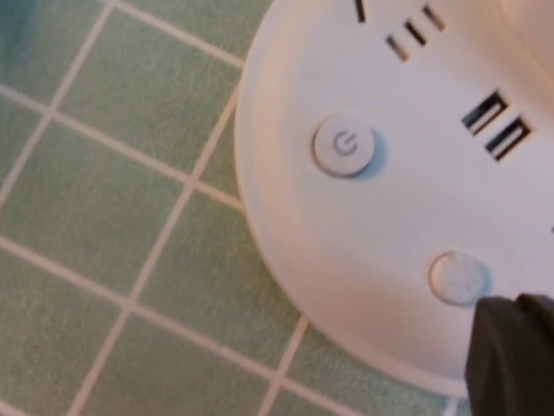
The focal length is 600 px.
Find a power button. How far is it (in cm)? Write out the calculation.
Location: (344, 142)
Edge pixels: (344, 115), (344, 177)
Size in the image = 177 - 115 = 62 px
Real size ≈ 1.6 cm
Depth = focal length · real size / size in the image = 600 · 1.6 / 62 = 15.5 cm
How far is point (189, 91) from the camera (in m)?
0.179
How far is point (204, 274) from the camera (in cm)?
17.2
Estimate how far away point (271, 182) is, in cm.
14.8
